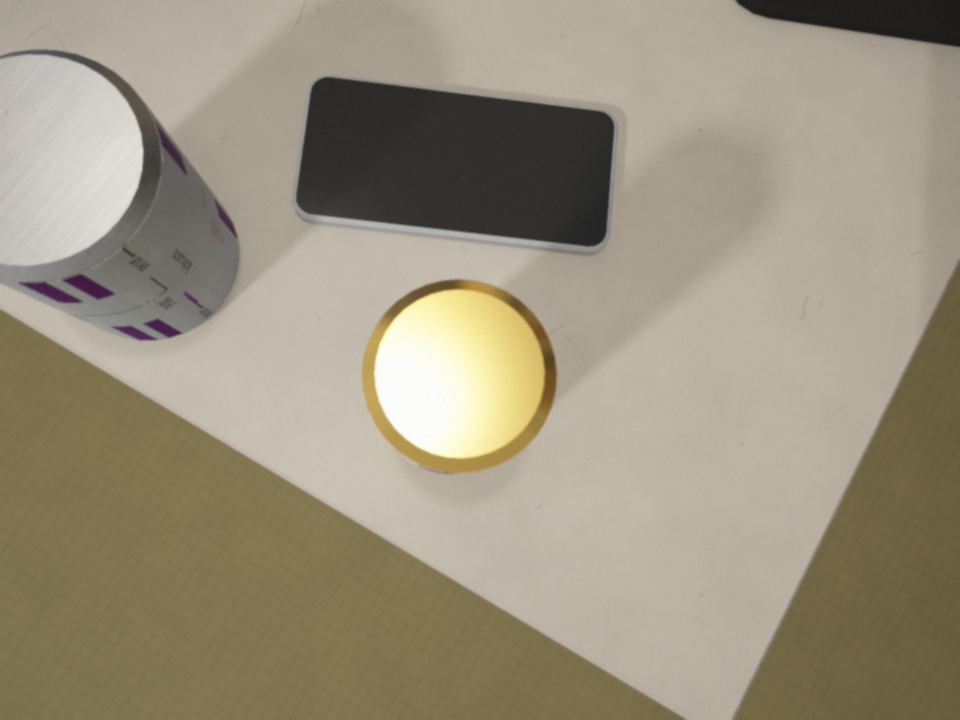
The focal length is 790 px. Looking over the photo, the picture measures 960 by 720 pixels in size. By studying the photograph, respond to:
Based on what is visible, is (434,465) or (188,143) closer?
(434,465)

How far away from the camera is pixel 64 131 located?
0.237m

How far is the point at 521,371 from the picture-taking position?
0.211m

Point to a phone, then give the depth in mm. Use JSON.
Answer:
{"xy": [456, 165], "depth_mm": 351}

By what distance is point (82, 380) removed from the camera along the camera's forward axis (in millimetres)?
961

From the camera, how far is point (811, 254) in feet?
1.195

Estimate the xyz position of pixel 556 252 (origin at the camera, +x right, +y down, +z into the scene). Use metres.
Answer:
(0.034, -0.048, 0.356)

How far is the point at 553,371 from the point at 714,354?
163 millimetres

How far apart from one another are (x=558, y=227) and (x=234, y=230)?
0.461 ft

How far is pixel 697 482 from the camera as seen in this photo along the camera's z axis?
0.345 m

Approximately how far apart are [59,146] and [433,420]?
0.142 meters

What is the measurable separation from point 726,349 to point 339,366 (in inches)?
6.78

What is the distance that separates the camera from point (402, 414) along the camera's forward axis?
208 mm

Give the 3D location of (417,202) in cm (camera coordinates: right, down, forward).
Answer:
(-2.7, -6.9, 34.7)

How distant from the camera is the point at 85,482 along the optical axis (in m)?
0.944

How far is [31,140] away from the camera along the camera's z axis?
0.236 metres

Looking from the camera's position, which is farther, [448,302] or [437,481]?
[437,481]

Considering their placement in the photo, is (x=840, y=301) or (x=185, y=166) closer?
(x=185, y=166)
